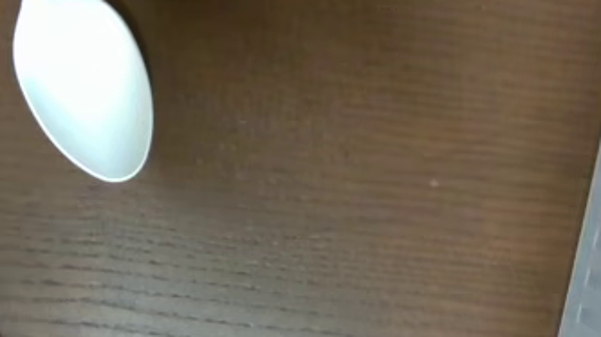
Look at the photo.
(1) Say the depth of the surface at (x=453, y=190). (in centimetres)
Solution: The surface at (x=453, y=190) sits about 21.0 centimetres away.
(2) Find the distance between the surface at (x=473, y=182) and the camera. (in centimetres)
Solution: I'd say 21.1 centimetres.
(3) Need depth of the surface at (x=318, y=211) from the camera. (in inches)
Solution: 8.0 inches from the camera.
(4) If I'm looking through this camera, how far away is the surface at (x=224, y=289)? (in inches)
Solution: About 7.9 inches from the camera.
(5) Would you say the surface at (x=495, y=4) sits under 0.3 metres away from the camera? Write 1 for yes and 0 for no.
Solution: 1
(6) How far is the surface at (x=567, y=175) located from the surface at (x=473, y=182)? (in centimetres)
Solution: They're about 3.5 centimetres apart.
